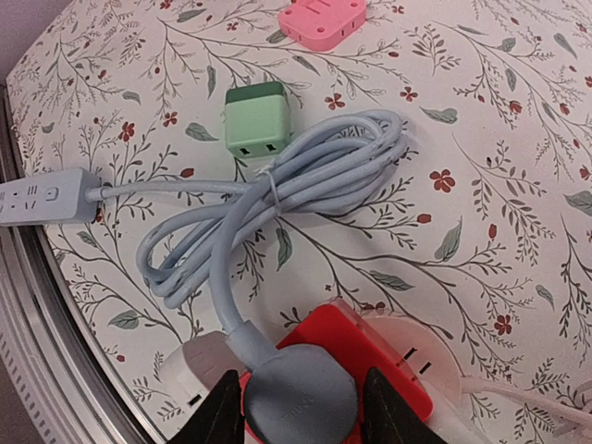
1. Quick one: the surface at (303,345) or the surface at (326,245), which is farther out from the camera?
the surface at (326,245)
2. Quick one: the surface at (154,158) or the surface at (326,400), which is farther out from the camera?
the surface at (154,158)
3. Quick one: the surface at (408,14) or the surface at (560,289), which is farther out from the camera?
the surface at (408,14)
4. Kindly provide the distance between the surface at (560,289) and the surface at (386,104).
about 18.3 cm
